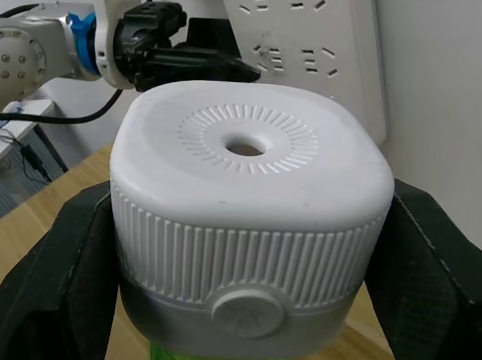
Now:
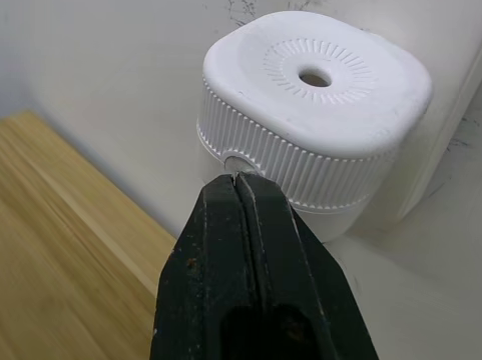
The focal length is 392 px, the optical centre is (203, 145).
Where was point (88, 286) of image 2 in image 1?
hidden
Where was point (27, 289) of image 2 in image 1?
hidden
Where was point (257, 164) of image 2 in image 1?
moved
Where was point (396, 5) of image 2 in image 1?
[304, 24]
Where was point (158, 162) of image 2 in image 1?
hidden
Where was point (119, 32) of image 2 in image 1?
hidden
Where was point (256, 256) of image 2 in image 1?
on the gripper
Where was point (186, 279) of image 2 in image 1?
on the gripper
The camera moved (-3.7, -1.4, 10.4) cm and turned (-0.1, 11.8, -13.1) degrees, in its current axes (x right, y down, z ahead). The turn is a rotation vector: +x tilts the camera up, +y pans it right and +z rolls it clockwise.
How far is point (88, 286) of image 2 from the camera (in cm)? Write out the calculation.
Match in image 1: hidden, so can't triangulate
Depth by eye ≈ 32.6 cm
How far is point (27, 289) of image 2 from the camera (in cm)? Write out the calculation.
Match in image 1: hidden, so can't triangulate
Depth by eye ≈ 32.2 cm
